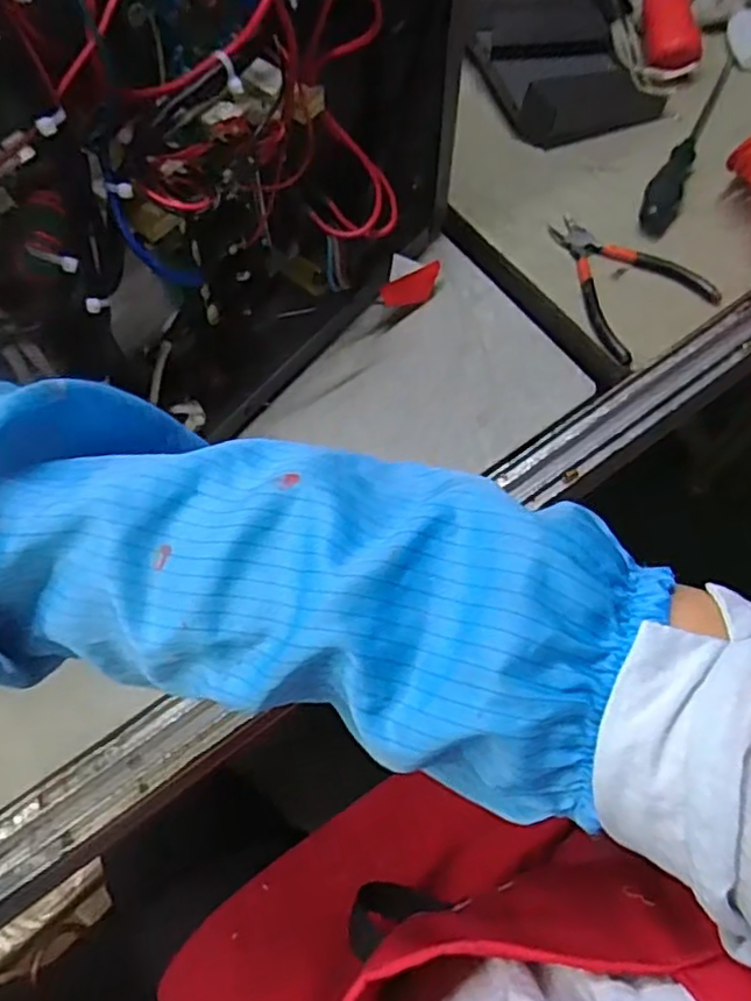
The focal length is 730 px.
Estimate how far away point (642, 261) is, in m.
0.619
